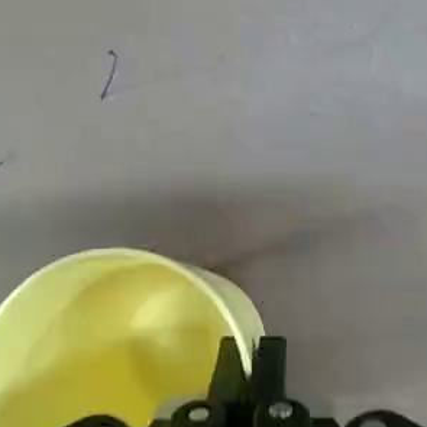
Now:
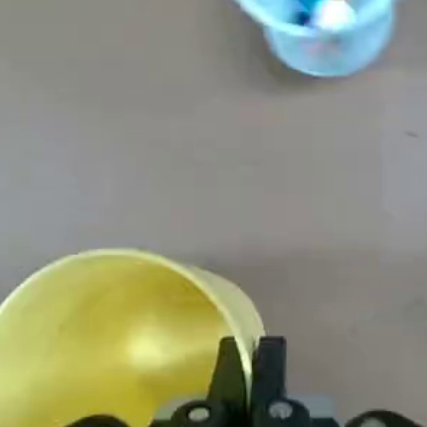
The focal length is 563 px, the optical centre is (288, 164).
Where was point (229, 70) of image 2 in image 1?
out of view
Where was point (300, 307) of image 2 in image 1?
out of view
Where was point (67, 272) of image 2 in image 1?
moved
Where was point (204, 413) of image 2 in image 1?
on the gripper
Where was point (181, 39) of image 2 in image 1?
out of view
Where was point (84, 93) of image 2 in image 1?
out of view
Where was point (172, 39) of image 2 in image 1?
out of view
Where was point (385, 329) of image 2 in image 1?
out of view
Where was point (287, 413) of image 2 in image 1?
on the gripper
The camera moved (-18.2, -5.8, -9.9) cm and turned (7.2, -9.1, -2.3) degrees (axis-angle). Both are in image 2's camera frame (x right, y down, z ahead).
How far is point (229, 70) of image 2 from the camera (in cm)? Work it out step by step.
Same point in image 1: out of view, so can't triangulate
Estimated depth ≈ 37.3 cm
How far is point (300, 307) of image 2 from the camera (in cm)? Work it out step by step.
Same point in image 1: out of view, so can't triangulate
Estimated depth ≈ 35.5 cm
